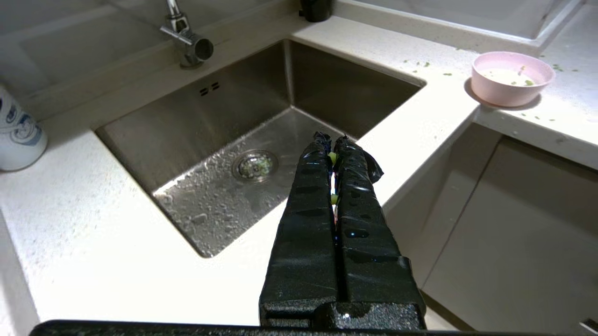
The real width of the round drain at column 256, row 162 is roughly 11.0 cm.
